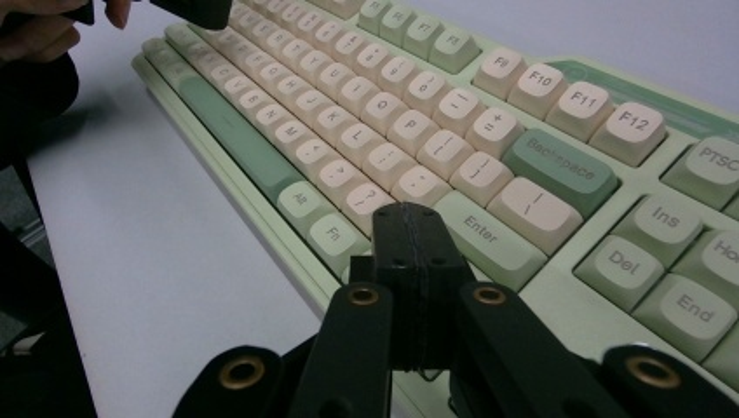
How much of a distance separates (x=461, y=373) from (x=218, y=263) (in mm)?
142

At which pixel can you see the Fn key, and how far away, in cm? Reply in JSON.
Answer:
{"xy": [335, 235], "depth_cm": 14.3}

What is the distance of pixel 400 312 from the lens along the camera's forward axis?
0.075 m

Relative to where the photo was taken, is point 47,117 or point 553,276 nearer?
point 553,276

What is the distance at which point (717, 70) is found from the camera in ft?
0.597

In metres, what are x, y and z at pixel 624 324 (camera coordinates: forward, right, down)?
(0.109, 0.074, 0.034)

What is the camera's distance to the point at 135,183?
0.226 m

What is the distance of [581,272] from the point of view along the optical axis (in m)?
0.119

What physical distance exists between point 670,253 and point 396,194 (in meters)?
0.089

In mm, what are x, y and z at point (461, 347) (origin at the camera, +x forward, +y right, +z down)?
(70, 17, 26)

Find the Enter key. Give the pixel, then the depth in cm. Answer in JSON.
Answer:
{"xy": [483, 232], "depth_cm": 12.9}

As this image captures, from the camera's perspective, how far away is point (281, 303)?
163 mm

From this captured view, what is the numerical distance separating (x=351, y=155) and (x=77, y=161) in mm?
206

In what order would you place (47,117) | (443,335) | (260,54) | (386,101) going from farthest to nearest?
(47,117) → (260,54) → (386,101) → (443,335)

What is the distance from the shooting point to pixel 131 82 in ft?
0.961

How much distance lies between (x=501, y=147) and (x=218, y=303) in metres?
0.137

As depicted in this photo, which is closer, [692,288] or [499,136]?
[692,288]

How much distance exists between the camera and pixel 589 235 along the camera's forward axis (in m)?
0.124

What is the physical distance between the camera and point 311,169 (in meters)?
0.163

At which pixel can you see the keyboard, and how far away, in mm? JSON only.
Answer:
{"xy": [365, 105], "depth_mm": 179}
